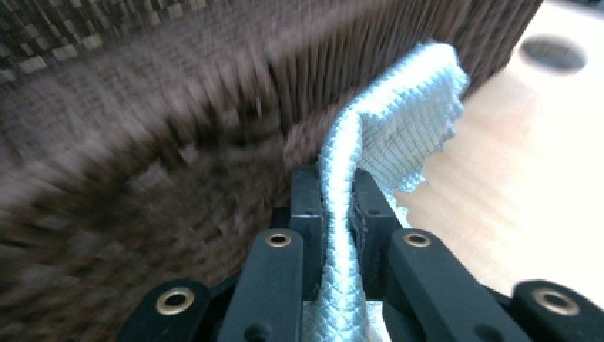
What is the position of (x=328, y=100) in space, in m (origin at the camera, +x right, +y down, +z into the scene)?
(0.010, -0.025, 0.108)

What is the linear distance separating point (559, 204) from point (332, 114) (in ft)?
0.533

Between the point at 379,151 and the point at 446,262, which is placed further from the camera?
the point at 379,151

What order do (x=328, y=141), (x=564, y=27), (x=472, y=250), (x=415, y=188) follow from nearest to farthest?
(x=328, y=141), (x=472, y=250), (x=415, y=188), (x=564, y=27)

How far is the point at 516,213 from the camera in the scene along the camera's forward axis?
0.181 metres

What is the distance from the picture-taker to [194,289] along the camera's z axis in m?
0.060

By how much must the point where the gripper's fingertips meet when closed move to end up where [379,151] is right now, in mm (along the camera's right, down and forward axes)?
(27, -17, 30)

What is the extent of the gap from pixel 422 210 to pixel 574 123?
5.55 inches

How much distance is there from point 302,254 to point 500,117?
22.3 centimetres

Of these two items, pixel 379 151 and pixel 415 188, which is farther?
pixel 415 188

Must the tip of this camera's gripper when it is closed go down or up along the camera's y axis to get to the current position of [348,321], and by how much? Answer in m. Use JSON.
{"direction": "down", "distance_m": 0.029}

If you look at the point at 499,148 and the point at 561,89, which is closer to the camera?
the point at 499,148

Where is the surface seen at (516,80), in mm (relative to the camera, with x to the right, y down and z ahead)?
(175, -74, 248)

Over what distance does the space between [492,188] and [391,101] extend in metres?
0.118

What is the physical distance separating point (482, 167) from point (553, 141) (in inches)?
2.30

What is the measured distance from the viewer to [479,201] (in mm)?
186

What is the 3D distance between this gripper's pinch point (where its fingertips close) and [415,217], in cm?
9.3

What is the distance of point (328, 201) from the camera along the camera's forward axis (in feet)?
0.306

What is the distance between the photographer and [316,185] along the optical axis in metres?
0.096

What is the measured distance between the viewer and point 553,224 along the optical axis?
17.6 cm

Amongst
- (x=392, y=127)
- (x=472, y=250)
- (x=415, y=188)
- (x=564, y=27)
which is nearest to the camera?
(x=392, y=127)

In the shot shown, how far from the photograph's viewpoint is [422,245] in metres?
0.069

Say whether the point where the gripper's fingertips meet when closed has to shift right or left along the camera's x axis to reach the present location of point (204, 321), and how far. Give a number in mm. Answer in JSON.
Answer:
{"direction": "left", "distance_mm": 26}

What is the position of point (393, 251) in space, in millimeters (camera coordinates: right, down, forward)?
(21, 18, 71)

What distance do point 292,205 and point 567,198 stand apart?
0.629ft

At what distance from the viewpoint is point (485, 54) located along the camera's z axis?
0.694ft

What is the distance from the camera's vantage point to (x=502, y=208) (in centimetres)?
18.3
